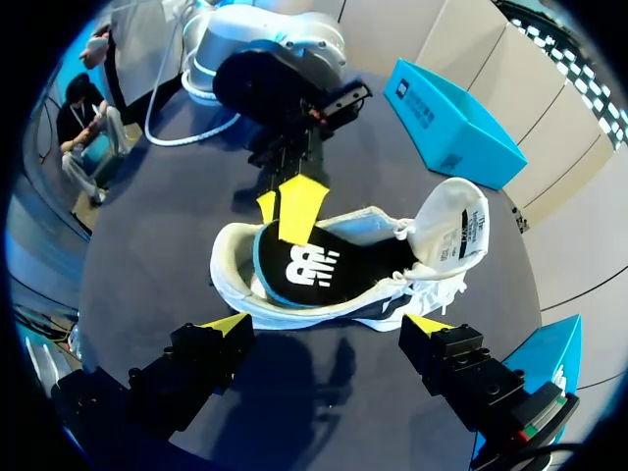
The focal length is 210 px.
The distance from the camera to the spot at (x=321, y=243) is 15.9 cm.
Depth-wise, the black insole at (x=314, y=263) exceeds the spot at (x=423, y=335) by 7.0 cm.
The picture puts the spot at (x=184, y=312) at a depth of 18.5 cm.
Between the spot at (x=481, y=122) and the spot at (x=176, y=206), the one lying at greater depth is the spot at (x=481, y=122).
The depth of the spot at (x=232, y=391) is 16.2 cm.
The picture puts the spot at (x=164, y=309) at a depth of 17.8 cm.
